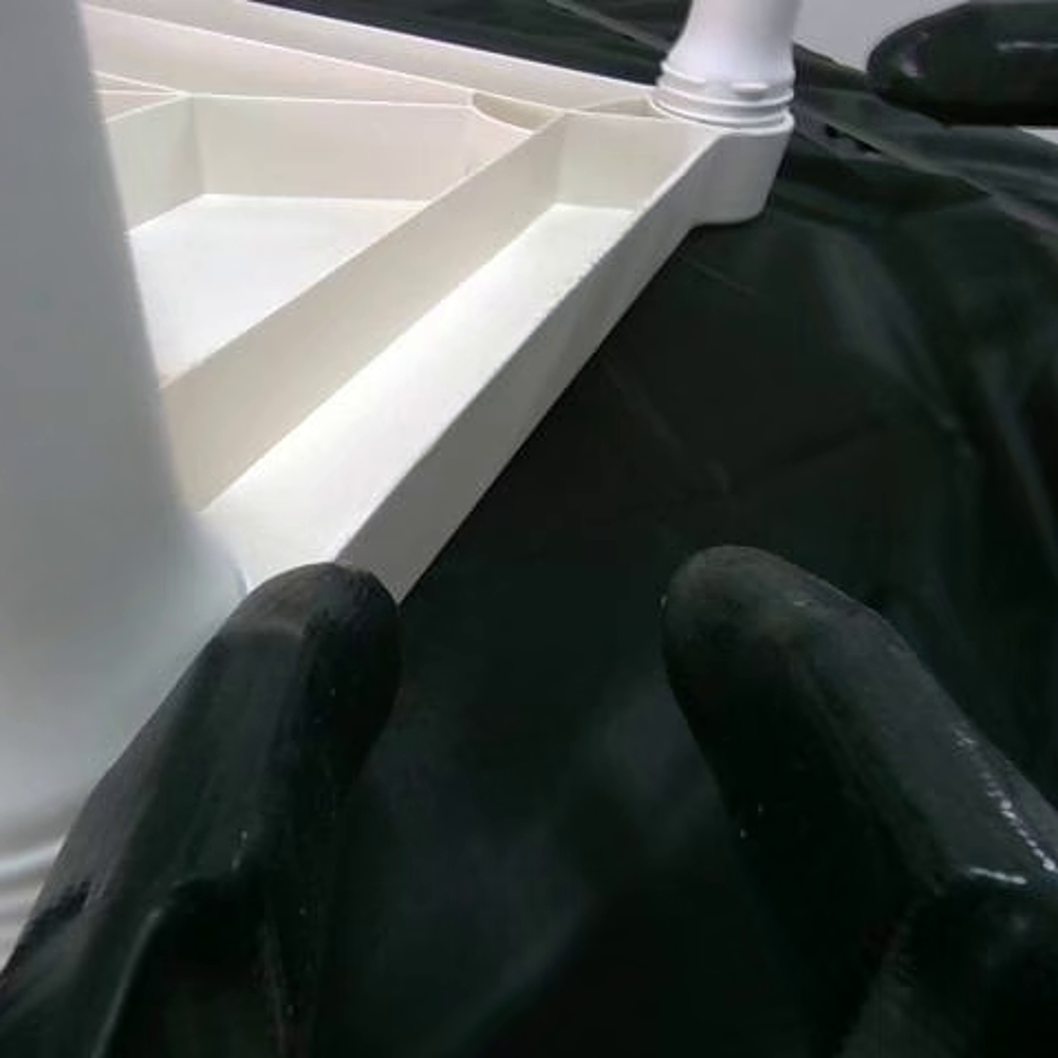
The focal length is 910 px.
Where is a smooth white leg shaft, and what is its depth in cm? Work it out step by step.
Pixel: (728, 76)
Opposite edges: (670, 53), (793, 66)
Size in pixels = sqrt((793 - 670)^2 + (66 - 53)^2) = 124 px
Real size ≈ 4.0 cm
Distance from the camera = focal length * real size / size in pixels = 910 * 4.0 / 124 = 29.4 cm
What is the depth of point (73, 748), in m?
0.082
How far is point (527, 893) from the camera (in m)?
0.120
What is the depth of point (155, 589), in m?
0.088
